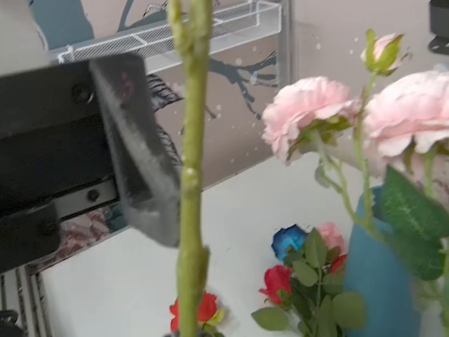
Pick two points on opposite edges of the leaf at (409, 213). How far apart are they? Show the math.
True size: about 2.8 cm
Edges: (394, 232), (425, 194)
Apparent size = sqrt((425 - 394)^2 + (232 - 194)^2) = 49 px
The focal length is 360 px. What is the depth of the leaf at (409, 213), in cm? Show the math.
Distance from the camera = focal length * true size / apparent size = 360 * 2.8 / 49 = 20.6 cm
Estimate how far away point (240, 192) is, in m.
0.837
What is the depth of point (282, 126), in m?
0.257
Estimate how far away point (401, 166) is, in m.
0.225
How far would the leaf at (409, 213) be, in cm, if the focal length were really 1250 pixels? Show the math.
Distance from the camera = focal length * true size / apparent size = 1250 * 2.8 / 49 = 71.4 cm
